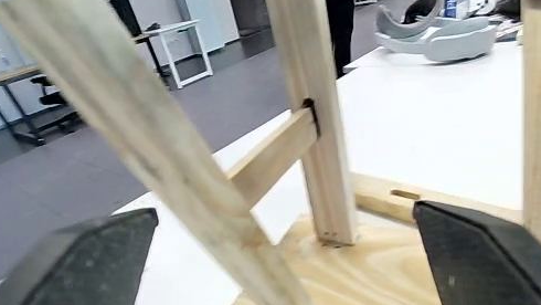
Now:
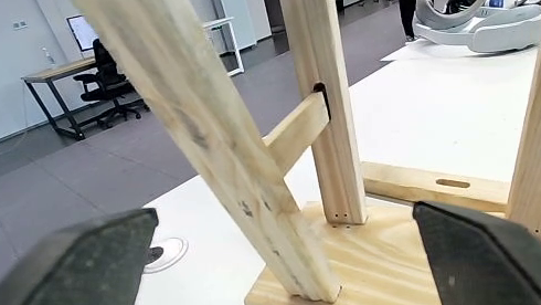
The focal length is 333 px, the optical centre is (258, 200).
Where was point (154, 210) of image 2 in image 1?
on the gripper
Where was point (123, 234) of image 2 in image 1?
on the gripper
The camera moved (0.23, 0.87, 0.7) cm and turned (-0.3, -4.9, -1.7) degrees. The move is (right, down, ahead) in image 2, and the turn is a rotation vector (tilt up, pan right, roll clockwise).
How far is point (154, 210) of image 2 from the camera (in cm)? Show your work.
In image 1: it moves with the camera, so can't triangulate
Estimated depth ≈ 9.7 cm
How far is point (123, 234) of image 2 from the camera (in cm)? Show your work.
In image 1: it moves with the camera, so can't triangulate
Estimated depth ≈ 8.0 cm
